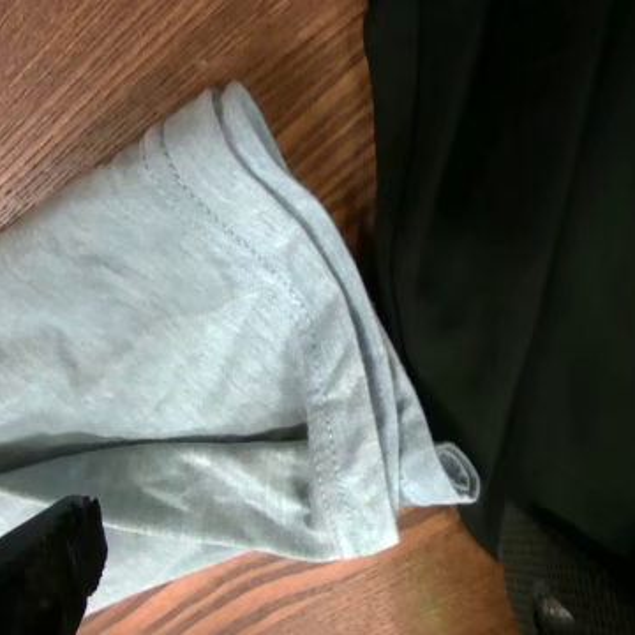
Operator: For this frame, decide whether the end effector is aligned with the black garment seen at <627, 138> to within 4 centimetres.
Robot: No
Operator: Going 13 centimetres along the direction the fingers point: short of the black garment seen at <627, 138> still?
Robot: No
